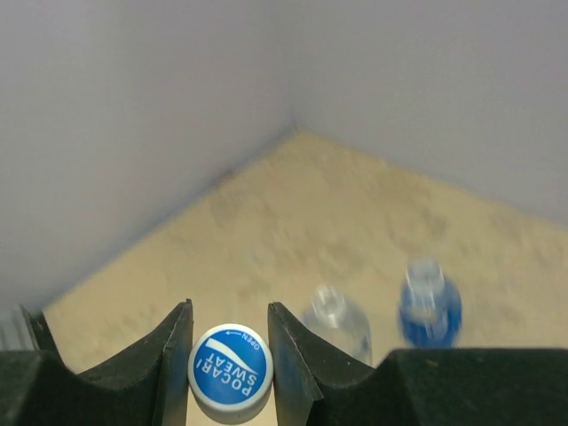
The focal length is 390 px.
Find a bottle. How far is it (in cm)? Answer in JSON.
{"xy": [430, 296], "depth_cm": 35.2}
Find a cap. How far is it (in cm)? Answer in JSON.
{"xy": [229, 357], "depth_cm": 11.9}
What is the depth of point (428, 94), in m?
0.628
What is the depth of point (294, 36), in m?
0.793
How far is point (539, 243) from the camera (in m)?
0.559
